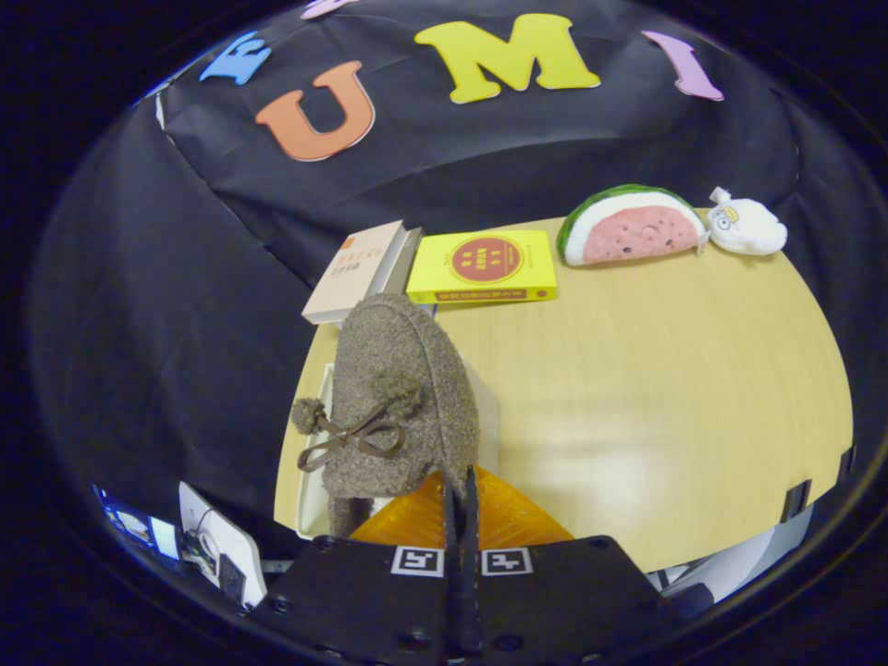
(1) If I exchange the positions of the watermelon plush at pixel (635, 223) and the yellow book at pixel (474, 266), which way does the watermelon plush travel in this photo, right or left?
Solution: Left.
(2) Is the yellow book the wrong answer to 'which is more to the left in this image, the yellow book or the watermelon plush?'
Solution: No.
